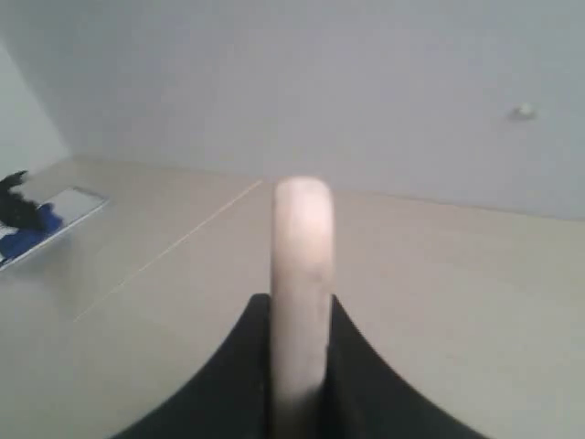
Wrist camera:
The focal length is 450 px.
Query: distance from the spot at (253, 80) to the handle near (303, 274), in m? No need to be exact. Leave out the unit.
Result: 0.68
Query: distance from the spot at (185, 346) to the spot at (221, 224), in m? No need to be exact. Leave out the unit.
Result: 0.28
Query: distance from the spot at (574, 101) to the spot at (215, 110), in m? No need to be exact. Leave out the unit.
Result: 0.61
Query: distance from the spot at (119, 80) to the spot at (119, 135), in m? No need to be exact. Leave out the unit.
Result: 0.26
